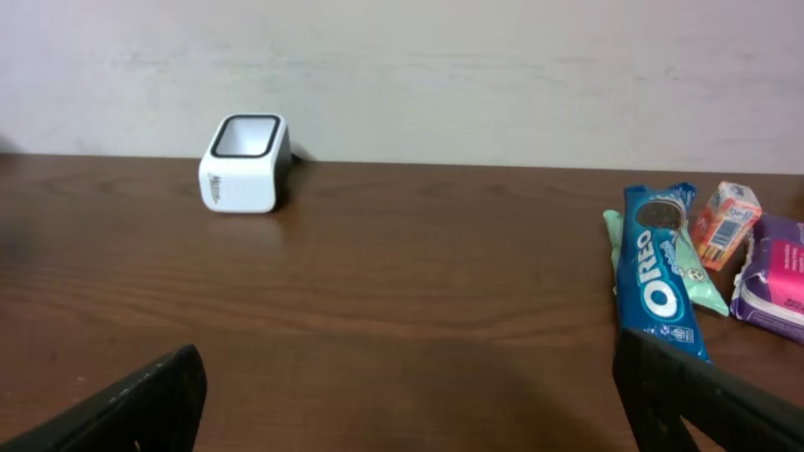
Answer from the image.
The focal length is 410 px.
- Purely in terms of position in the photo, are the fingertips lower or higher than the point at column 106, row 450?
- higher
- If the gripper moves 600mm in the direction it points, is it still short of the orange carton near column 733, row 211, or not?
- no
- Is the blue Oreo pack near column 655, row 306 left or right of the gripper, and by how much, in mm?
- 190mm right
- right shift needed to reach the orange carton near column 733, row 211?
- yes
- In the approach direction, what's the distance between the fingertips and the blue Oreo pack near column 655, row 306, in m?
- 0.178m
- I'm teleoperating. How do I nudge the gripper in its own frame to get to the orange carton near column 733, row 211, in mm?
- 307mm right; 73mm down; 274mm forward
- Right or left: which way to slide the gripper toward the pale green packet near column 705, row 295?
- right
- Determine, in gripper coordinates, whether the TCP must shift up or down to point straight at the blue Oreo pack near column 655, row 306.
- down
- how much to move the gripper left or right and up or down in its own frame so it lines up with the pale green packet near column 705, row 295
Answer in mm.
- 253mm right; 122mm down
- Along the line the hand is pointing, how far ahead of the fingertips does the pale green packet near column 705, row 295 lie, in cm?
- 21.0cm
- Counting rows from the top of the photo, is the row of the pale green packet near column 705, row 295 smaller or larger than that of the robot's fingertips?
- smaller
